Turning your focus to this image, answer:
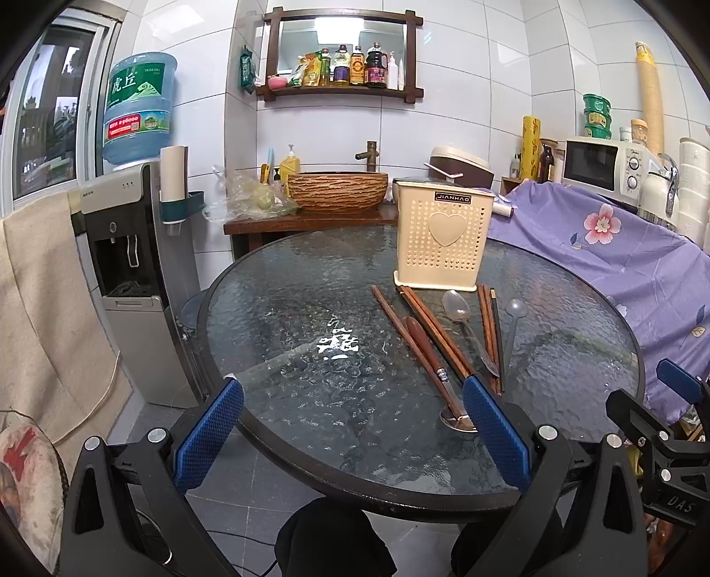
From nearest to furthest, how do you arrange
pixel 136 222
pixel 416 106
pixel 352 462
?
pixel 352 462 < pixel 136 222 < pixel 416 106

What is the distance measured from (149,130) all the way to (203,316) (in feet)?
2.344

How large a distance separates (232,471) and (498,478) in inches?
35.48

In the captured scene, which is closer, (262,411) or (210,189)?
(262,411)

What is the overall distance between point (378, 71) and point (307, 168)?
0.576 m

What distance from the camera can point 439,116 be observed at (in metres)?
1.079

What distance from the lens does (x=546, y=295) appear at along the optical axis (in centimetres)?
40.3

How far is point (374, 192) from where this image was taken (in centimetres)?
90.3

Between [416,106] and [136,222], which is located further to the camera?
[416,106]

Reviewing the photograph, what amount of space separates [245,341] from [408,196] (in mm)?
278

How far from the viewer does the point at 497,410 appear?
0.077 m

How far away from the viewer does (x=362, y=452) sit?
0.173 metres

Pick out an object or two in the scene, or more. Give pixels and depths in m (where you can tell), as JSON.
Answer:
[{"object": "metal spoon", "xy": [463, 320], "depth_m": 0.324}, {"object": "round glass table", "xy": [275, 337]}, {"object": "water dispenser", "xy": [133, 266]}, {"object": "cream perforated utensil holder", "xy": [443, 238], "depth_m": 0.372}, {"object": "woven basin", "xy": [337, 191], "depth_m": 0.843}, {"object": "clear plastic spoon", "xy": [516, 307]}]

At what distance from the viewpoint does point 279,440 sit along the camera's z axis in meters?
0.175

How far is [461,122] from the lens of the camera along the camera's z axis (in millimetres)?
1093

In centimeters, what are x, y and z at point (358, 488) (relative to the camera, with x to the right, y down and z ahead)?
(0.2, 11.9, 14.1)

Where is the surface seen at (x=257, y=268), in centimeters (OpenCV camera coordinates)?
(-17.8, -5.5, 47.7)

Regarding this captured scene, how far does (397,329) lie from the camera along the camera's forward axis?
1.024ft
